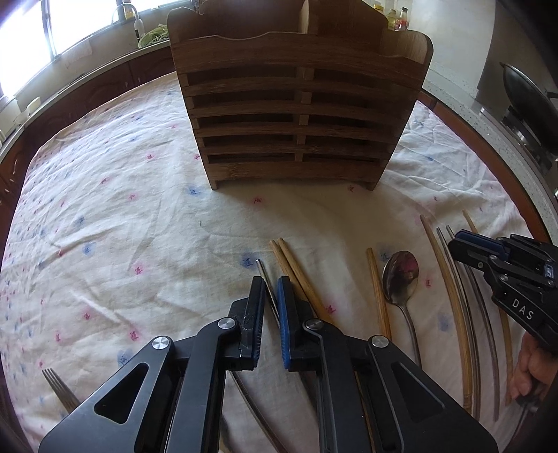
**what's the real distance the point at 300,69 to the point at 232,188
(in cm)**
10.5cm

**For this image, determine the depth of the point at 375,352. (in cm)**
5.9cm

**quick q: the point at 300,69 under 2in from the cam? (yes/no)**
No

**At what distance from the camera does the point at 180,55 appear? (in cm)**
7.8cm

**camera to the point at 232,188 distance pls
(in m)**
0.168m

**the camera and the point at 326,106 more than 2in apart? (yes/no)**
Yes

